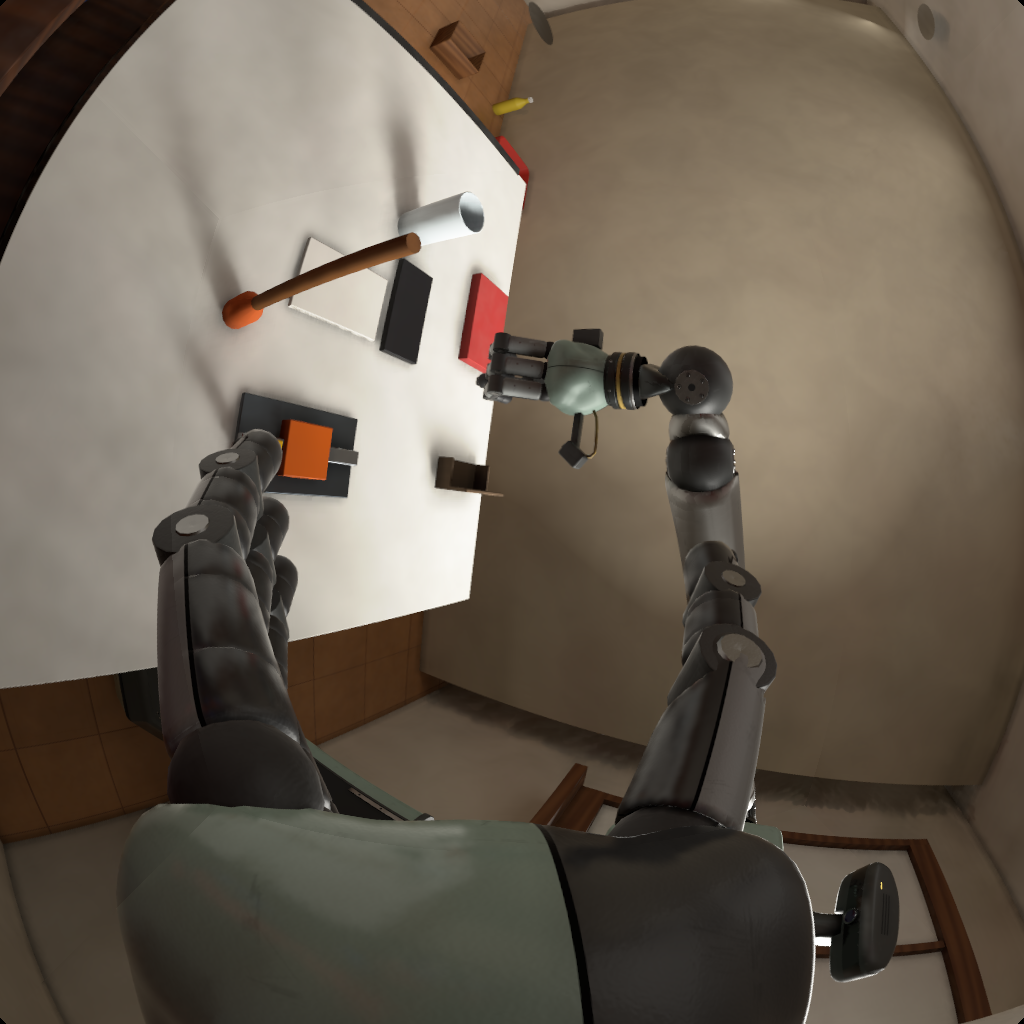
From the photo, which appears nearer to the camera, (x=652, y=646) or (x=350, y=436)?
(x=350, y=436)

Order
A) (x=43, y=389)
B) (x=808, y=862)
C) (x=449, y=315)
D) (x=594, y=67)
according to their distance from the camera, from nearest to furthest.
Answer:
1. (x=43, y=389)
2. (x=449, y=315)
3. (x=808, y=862)
4. (x=594, y=67)

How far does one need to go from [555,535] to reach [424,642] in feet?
3.00

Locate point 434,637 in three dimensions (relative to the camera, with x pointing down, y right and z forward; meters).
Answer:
(0.636, -0.393, 2.112)

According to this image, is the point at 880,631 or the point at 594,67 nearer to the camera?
the point at 880,631

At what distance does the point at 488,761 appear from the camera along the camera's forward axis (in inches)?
66.05

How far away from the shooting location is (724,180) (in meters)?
1.45

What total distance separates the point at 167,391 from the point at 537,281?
1.91 meters

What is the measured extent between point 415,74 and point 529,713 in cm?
254.7

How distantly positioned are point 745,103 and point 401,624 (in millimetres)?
3331

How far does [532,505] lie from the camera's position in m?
1.88

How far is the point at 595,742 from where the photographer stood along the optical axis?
192.0 centimetres

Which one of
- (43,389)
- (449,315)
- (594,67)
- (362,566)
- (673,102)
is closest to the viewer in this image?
(43,389)

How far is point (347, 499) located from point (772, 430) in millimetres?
1509

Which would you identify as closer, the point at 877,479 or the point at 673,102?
the point at 877,479

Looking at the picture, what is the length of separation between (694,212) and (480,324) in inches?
61.30

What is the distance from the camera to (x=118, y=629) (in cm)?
29.7

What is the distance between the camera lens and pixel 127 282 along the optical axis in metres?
0.26

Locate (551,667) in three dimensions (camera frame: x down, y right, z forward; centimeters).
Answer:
(68.2, 17.3, 181.6)

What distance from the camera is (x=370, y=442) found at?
1.963 feet

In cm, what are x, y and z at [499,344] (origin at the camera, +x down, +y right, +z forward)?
(-16.8, -1.3, 41.4)

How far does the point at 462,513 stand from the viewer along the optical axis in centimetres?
83.5

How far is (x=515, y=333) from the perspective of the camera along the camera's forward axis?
194.0 cm
